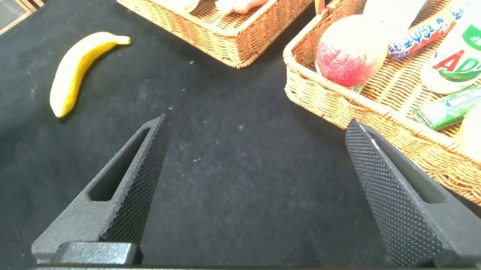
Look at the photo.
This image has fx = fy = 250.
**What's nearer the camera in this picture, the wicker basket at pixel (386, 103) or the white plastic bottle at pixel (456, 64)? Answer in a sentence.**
Of the wicker basket at pixel (386, 103) and the white plastic bottle at pixel (456, 64), the camera is closer to the white plastic bottle.

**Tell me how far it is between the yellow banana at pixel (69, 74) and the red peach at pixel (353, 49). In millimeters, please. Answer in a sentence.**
The estimated distance from the red peach at pixel (353, 49) to the yellow banana at pixel (69, 74) is 439 mm.

